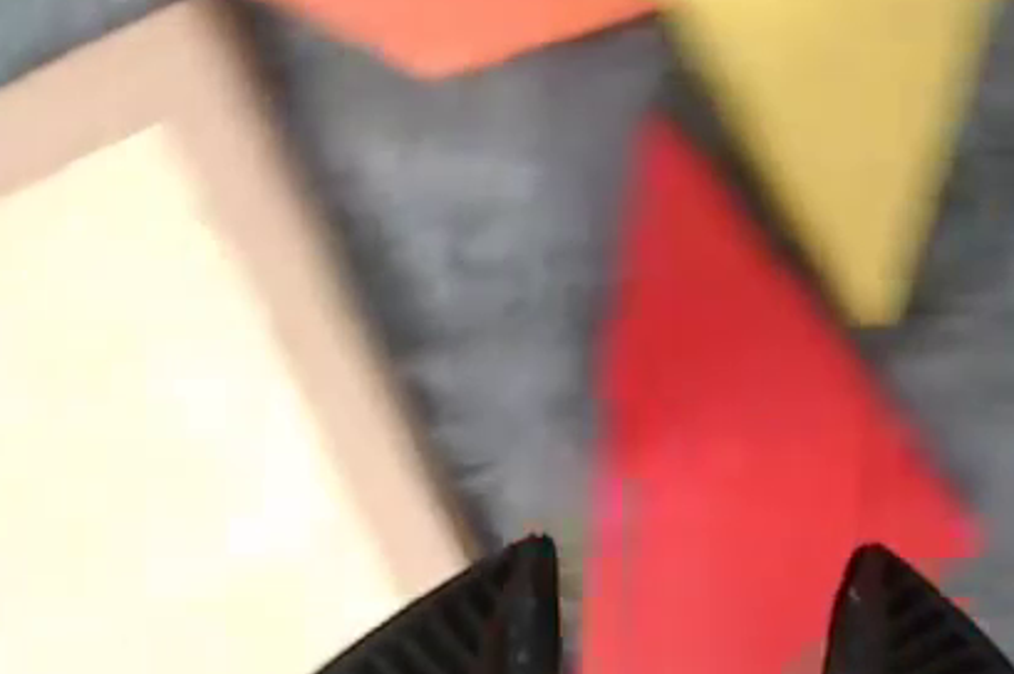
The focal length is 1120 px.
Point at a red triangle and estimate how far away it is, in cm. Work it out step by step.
Location: (757, 454)
Opposite edges: (600, 484), (963, 514)
Span in the image = sqrt((963 - 600)^2 + (514 - 484)^2) = 364 px
Physical span ≈ 5.0 cm
Distance = focal length * physical span / span in the image = 1120 * 5.0 / 364 = 15.4 cm
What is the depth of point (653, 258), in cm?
14.9
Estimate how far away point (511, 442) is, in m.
0.159
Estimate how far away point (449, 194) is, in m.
0.150
